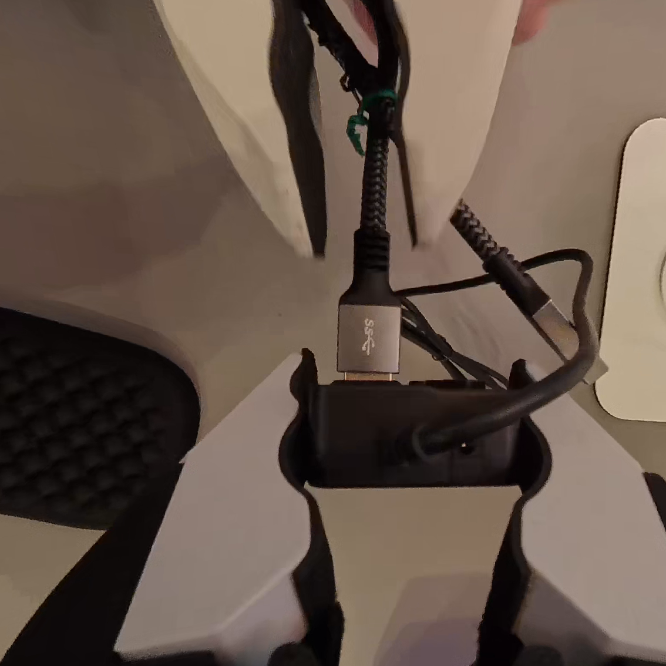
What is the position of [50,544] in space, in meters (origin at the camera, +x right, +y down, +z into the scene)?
(-0.189, 0.150, 0.345)

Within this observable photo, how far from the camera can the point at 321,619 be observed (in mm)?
328

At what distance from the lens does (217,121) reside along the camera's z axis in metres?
0.109

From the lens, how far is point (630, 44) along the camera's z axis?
35.0cm

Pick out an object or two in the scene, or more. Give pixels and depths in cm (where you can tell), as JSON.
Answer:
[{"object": "pale table", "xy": [3, 184], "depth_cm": 35.6}, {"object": "braided cable", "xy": [375, 184]}, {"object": "black hub", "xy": [409, 431], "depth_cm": 9.2}]

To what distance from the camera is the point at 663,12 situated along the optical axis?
0.351 metres

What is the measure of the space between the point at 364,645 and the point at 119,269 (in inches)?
12.75

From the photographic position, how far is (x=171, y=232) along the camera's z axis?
35.3cm

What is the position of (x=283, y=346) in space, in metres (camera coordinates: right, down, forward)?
(-0.030, 0.014, 0.349)

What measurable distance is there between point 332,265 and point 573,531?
29.4 cm

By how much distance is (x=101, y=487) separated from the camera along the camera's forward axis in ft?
1.073

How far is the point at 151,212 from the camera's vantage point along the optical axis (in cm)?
35.4

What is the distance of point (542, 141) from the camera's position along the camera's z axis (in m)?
0.350
